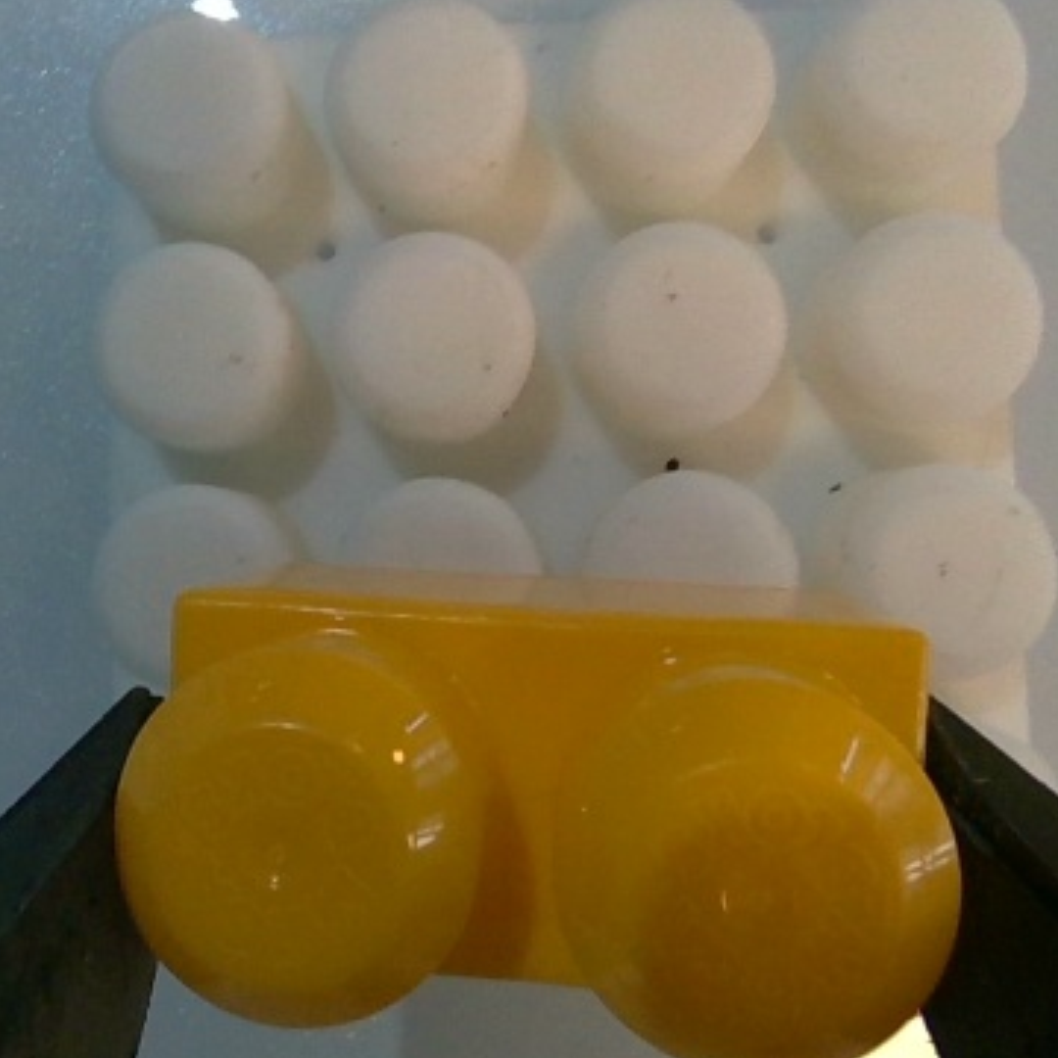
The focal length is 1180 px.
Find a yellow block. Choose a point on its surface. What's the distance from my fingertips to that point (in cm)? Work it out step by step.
Where the fingertips would meet: pixel (517, 731), depth: about 10.2 cm
Yellow block: pixel (656, 797), depth: about 7.4 cm
Ahead = object depth - fingertip depth = 7.4 - 10.2 = -2.8 cm
Right of the fingertips: about 0.6 cm
Down from the fingertips: about -0.2 cm
Total distance = sqrt(ahead^2 + right^2 + down^2) = sqrt((-2.8)^2 + 0.6^2 + (-0.2)^2) = 2.9 cm
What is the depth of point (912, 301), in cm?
14.2
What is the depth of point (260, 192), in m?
0.15
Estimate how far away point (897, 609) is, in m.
0.14
